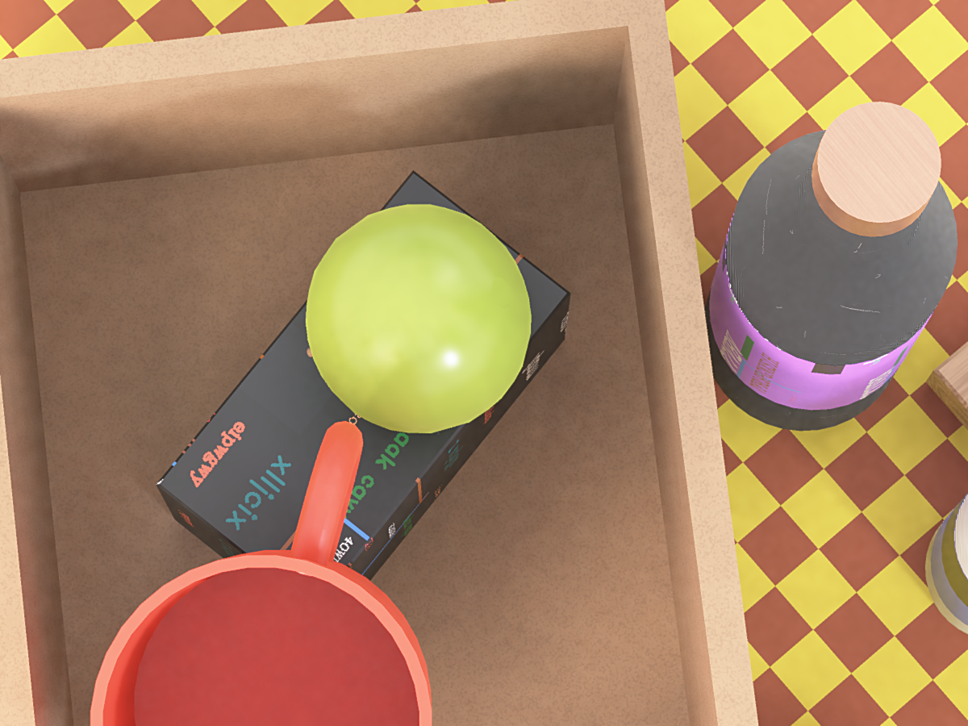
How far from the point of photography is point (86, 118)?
3.730 ft

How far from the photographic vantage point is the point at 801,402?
1.159 meters

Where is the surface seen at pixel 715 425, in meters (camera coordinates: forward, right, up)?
(1.087, 0.062, -0.017)

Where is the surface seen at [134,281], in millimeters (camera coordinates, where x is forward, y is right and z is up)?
(1212, -104, 24)

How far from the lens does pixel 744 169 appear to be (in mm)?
1222

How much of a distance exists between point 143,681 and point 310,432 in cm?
8.3

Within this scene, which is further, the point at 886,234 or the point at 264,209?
the point at 264,209

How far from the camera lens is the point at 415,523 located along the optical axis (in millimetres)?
1197

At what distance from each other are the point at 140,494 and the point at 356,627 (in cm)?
11.3

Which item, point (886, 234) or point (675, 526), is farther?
point (675, 526)

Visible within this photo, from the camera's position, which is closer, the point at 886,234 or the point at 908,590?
the point at 886,234

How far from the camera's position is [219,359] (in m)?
1.208

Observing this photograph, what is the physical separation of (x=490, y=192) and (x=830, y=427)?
0.123m

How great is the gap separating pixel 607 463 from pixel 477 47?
154mm

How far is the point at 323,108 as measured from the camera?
3.799 feet

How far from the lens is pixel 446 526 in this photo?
120.0cm

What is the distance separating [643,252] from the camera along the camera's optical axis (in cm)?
115.1
